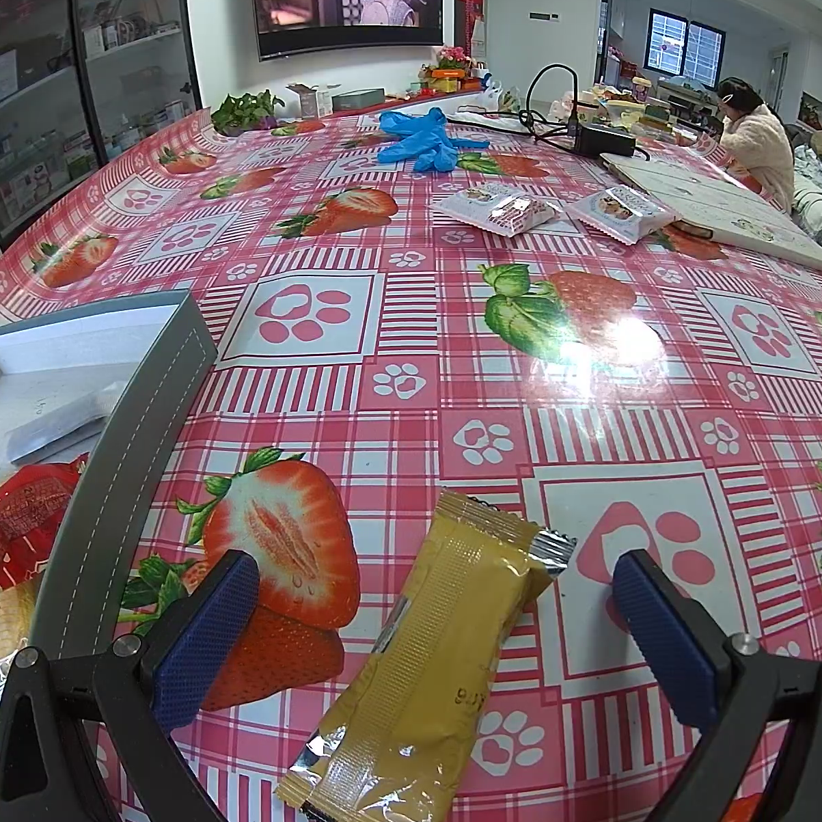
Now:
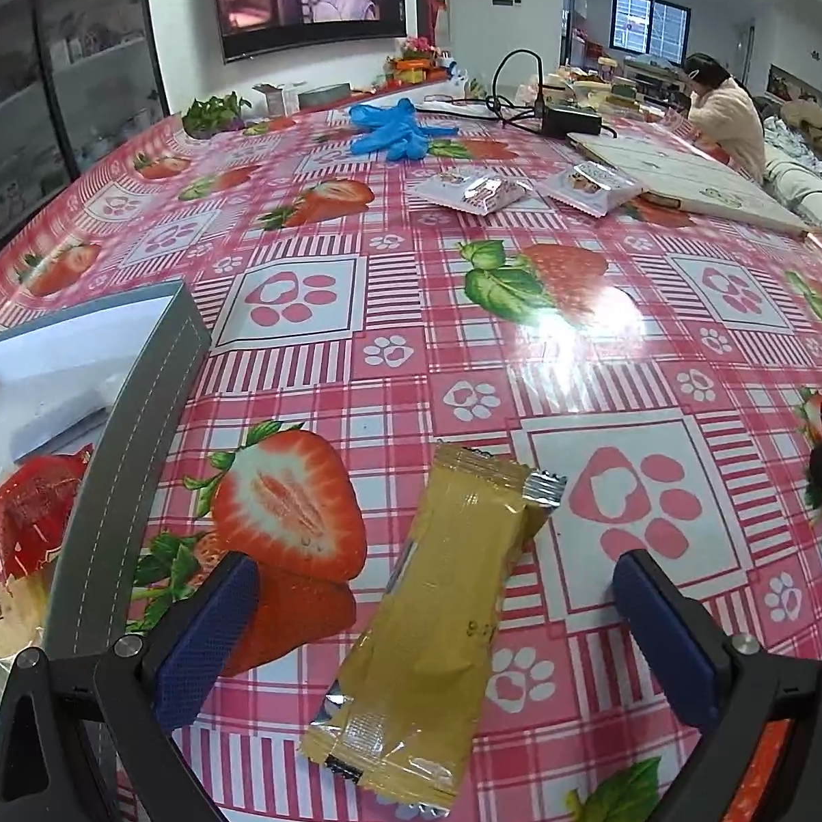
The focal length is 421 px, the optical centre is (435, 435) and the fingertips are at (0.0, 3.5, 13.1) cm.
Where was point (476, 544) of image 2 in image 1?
[474, 605]
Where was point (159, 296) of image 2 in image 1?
[165, 304]
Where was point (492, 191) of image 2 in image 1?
[520, 211]
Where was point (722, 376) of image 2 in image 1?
[747, 427]
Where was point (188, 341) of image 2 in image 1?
[191, 354]
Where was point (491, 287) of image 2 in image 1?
[513, 316]
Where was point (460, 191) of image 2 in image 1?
[486, 209]
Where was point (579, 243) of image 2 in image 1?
[607, 272]
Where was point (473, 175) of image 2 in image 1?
[501, 193]
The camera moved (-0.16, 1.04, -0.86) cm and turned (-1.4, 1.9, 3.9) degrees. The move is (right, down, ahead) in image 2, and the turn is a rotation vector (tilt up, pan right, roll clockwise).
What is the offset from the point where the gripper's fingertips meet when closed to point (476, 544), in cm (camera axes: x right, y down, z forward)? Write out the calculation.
Same point in image 1: (474, 605)
Lens distortion: too large to triangulate
Depth by eye ≈ 10.2 cm
Right of the camera = (x - centre x) * depth / focal length = (476 - 435) * 10.2 / 421 = 1.0 cm
Down from the camera = (y - centre y) * depth / focal length = (544 - 435) * 10.2 / 421 = 2.6 cm
From the fingertips = (right, down, depth) - fingertips = (1.0, 2.6, 10.2) - (0.0, 3.5, 13.1) = (1.0, -0.9, -2.9) cm
If I closed now, would that point be between the fingertips? maybe
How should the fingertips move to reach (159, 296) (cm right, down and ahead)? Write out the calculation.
Same point in image 1: (165, 304)
Lens distortion: too large to triangulate
Depth by eye ≈ 14.9 cm
Right of the camera ≈ -12.1 cm
Down from the camera ≈ -6.1 cm
From the fingertips = (right, down, depth) - fingertips = (-12.1, -6.1, 14.9) - (0.0, 3.5, 13.1) = (-12.1, -9.6, 1.8) cm
If I closed now, would that point be between the fingertips? no
